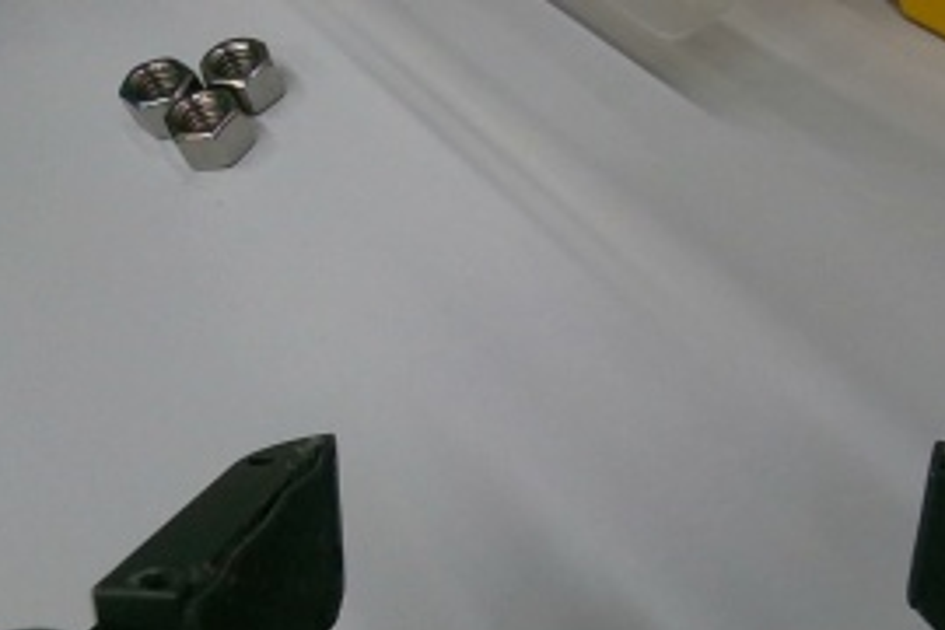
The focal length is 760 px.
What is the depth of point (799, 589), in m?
0.157
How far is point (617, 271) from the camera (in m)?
0.198
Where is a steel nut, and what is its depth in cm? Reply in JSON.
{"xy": [211, 127], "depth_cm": 22.5}
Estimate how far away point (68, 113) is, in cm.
24.8
